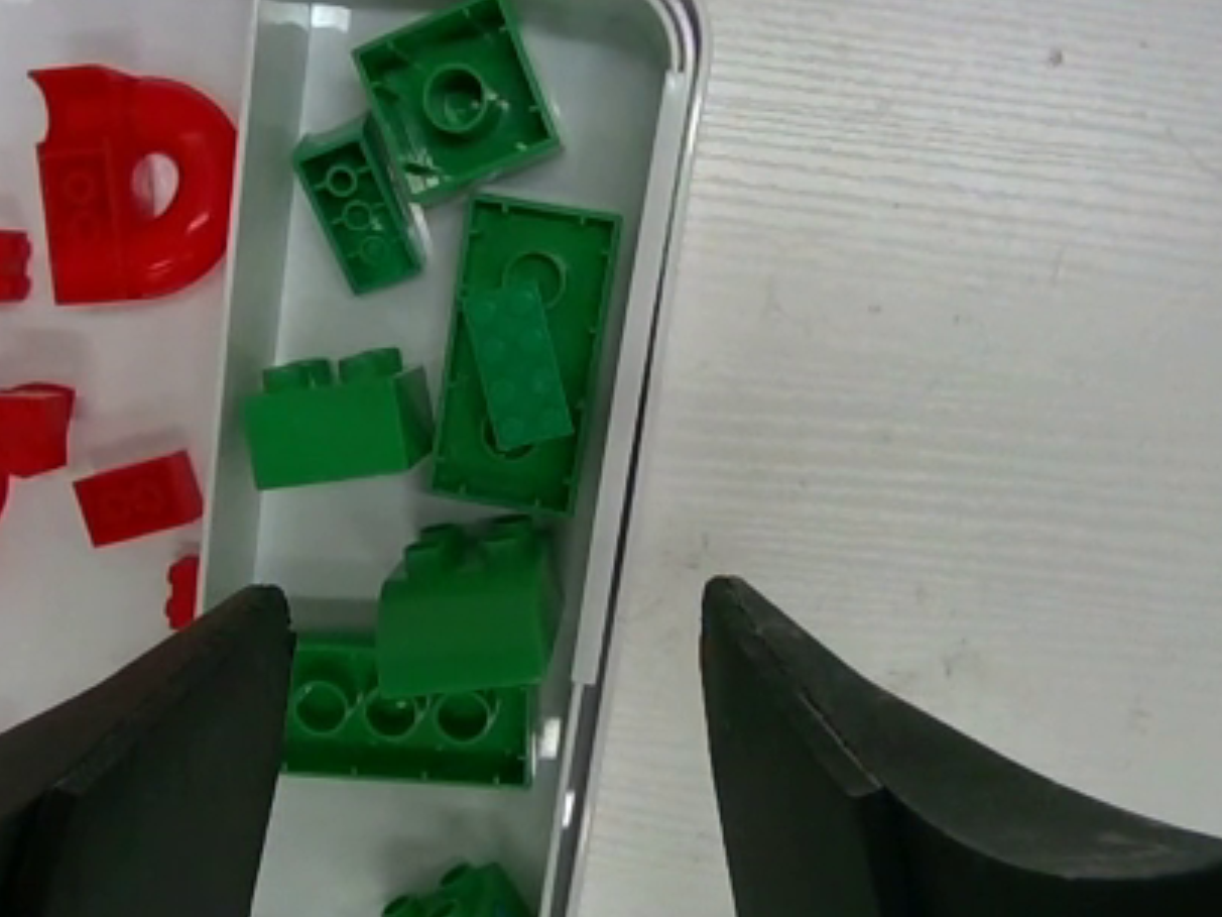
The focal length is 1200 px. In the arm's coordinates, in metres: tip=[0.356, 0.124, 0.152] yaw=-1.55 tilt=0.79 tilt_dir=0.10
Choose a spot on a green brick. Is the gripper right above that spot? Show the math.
Green brick: at (561, 249)
Going straight down, the gripper lands at: (549, 503)
Error right in the image: about 0.003 m
Error up in the image: about 0.053 m
Image right, in the arm's axes = (cos(yaw), sin(yaw)) = (cos(-1.55), sin(-1.55)) = (0.021, -1.000)
Image up, in the arm's axes = (-sin(yaw), cos(yaw)) = (1.000, 0.021)
Move = error right * image right + error up * image up = 0.003 * (0.021, -1.000) + 0.053 * (1.000, 0.021) = (0.053, -0.002) m
New position = tip + move = (0.356, 0.124) + (0.053, -0.002) = (0.409, 0.122) m
Length of the move = sqrt(0.053^2 + (-0.002)^2) = 0.053 m
Lined up (within 0.02 m)? 0.053 >= 0.02, so no
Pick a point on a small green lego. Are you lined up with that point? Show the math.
Small green lego: at (343, 164)
Going straight down, the gripper lands at: (549, 503)
Error right in the image: about -0.041 m
Error up in the image: about 0.070 m
Image right, in the arm's axes = (cos(yaw), sin(yaw)) = (cos(-1.55), sin(-1.55)) = (0.021, -1.000)
Image up, in the arm's axes = (-sin(yaw), cos(yaw)) = (1.000, 0.021)
Move = error right * image right + error up * image up = -0.041 * (0.021, -1.000) + 0.070 * (1.000, 0.021) = (0.069, 0.042) m
New position = tip + move = (0.356, 0.124) + (0.069, 0.042) = (0.425, 0.166) m
Length of the move = sqrt(0.069^2 + 0.042^2) = 0.081 m
Lined up (within 0.02 m)? 0.081 >= 0.02, so no
